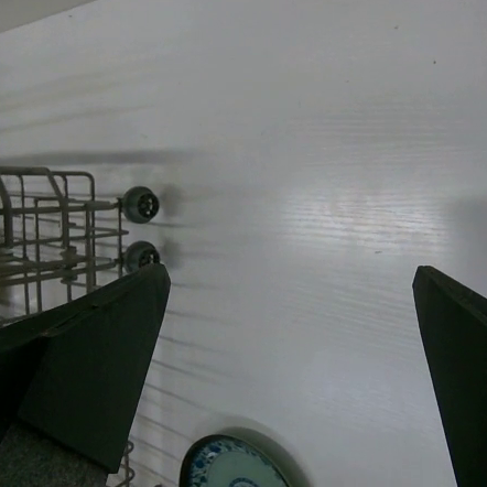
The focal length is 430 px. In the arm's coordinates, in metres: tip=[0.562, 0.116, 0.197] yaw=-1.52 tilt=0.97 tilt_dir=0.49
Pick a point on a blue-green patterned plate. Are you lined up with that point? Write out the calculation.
Blue-green patterned plate: at (222, 460)
Spot straight below the gripper: (432, 242)
Error right in the picture ≈ -0.196 m
Error up in the picture ≈ -0.214 m
Picture right, in the arm's axes = (cos(yaw), sin(yaw)) = (cos(-1.52), sin(-1.52)) = (0.051, -0.999)
Picture up, in the arm's axes = (-sin(yaw), cos(yaw)) = (0.999, 0.051)
Move = error right × picture right + error up × picture up = -0.196 × (0.051, -0.999) + (-0.214) × (0.999, 0.051) = (-0.224, 0.185) m
Target = tip + move = (0.562, 0.116) + (-0.224, 0.185) = (0.338, 0.301) m
Length of the move = √((-0.224)² + 0.185²) = 0.291 m
Lined up (within 0.02 m)? 0.291 ≥ 0.02, so no
